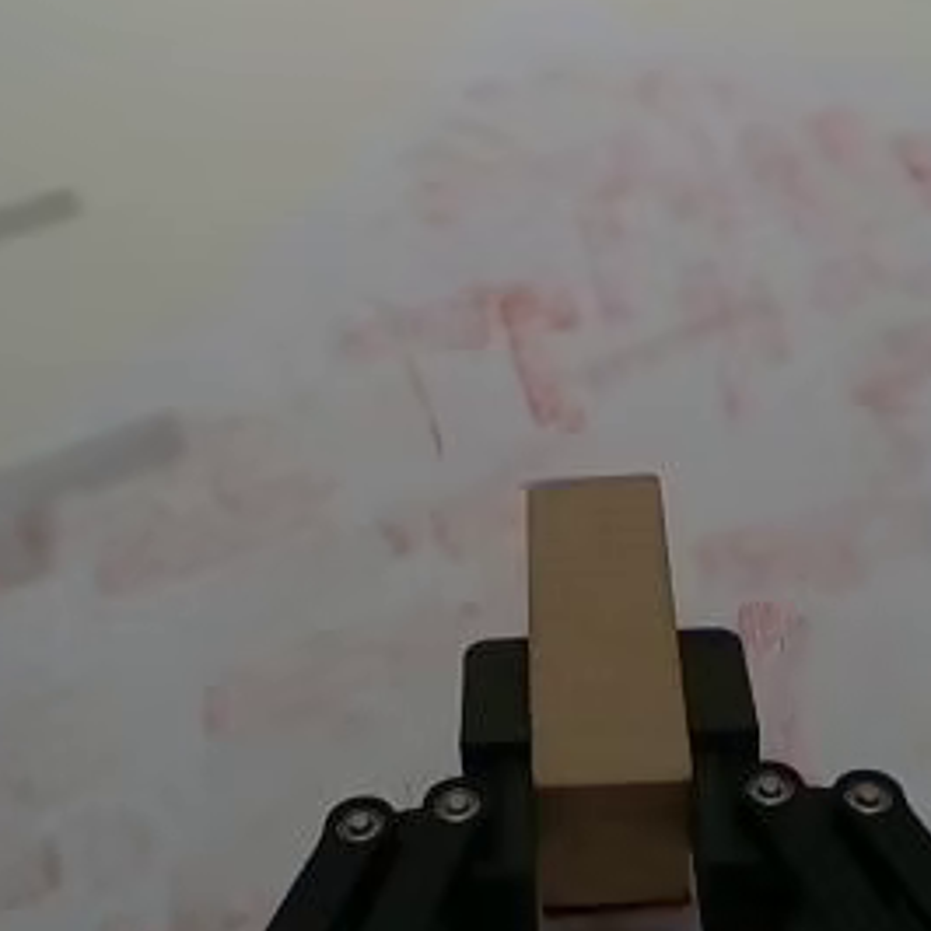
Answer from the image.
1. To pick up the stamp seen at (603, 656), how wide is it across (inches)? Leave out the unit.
0.7
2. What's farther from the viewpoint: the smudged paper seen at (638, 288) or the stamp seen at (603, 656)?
smudged paper
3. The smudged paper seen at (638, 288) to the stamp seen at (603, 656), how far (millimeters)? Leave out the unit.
119
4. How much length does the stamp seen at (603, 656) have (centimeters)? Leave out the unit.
5.3
